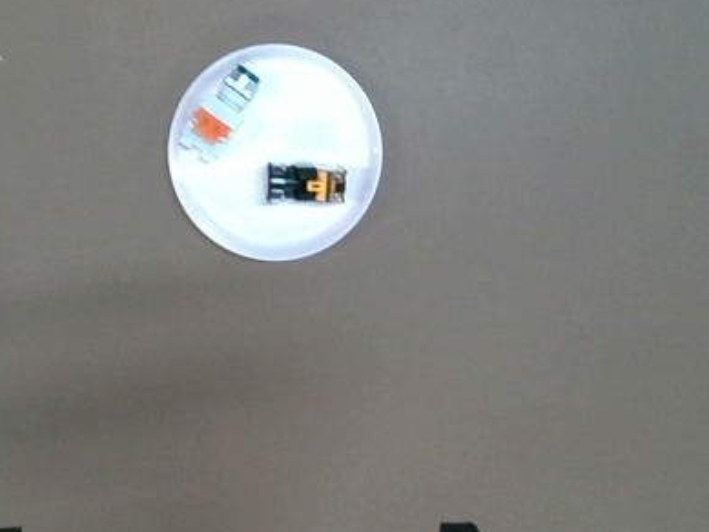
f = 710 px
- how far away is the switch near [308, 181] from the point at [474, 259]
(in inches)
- 6.6 in.
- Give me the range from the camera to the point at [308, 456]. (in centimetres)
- 66.5 cm.
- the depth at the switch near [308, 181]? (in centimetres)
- 60.3 cm.
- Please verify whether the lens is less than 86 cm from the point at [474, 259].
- Yep.
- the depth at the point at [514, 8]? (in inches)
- 24.5 in.
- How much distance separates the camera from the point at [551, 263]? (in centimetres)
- 65.9 cm.
